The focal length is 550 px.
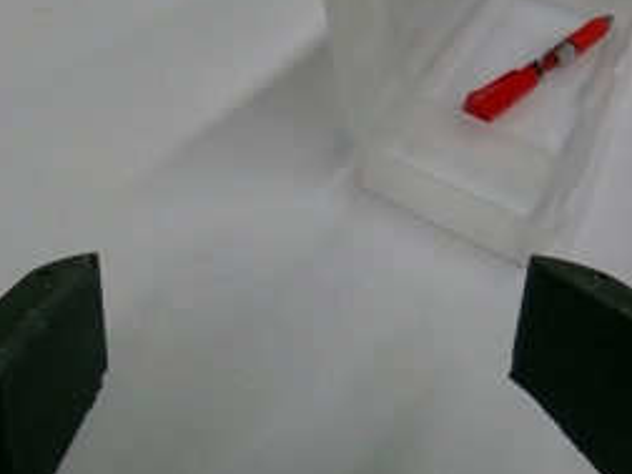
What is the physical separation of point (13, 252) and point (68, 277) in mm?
110

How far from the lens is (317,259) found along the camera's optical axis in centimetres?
19.1

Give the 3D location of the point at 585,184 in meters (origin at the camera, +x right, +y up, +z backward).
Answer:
(0.112, 0.022, -0.239)

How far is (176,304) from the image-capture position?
17.0 cm

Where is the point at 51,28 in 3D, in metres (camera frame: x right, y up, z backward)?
(-0.128, 0.101, -0.252)

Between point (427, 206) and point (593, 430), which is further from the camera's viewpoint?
point (427, 206)

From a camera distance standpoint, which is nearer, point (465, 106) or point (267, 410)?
point (267, 410)

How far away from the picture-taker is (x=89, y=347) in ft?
0.284

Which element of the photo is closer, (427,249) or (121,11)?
(427,249)

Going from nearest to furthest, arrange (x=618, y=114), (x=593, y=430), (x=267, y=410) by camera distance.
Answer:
(x=593, y=430)
(x=267, y=410)
(x=618, y=114)

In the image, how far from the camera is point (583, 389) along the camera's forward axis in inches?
3.52

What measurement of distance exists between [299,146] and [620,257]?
0.423 feet

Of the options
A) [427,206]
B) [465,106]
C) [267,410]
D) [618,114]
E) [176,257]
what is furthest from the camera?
[618,114]

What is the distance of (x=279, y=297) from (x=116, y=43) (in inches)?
6.19

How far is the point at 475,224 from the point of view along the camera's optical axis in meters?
0.205

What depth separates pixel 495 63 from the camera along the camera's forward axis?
0.288m

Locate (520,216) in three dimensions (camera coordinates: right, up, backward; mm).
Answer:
(72, 7, -201)

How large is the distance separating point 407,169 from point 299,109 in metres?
0.062

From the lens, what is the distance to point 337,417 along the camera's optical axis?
0.512ft

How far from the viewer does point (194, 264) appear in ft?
0.593

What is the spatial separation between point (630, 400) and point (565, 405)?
0.043ft

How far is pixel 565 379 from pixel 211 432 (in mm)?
93

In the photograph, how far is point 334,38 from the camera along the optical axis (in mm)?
182
